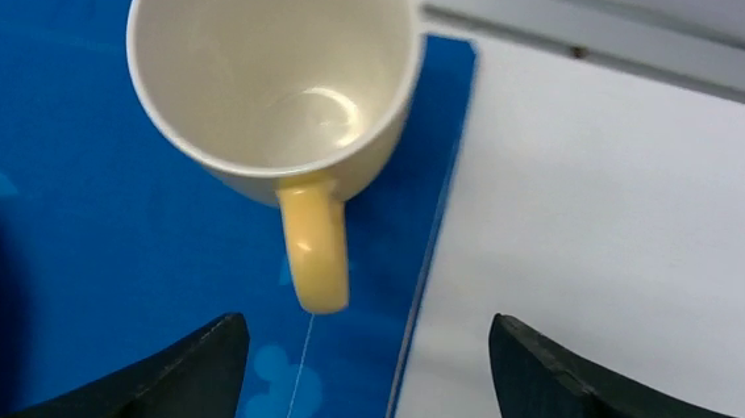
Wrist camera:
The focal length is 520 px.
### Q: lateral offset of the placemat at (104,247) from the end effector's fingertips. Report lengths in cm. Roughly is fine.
12 cm left

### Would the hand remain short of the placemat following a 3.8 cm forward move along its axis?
yep

